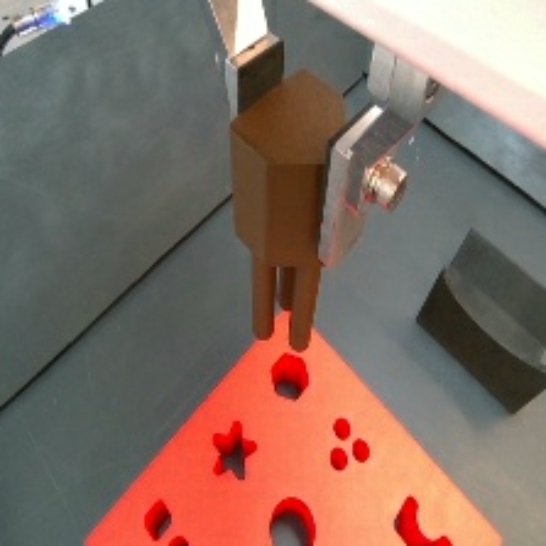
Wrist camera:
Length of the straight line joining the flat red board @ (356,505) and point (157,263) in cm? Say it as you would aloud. Twenty-nine centimetres
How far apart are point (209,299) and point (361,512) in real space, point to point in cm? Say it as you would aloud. Twenty-three centimetres
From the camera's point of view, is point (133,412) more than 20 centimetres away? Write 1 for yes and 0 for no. 1
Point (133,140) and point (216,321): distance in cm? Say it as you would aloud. Eighteen centimetres
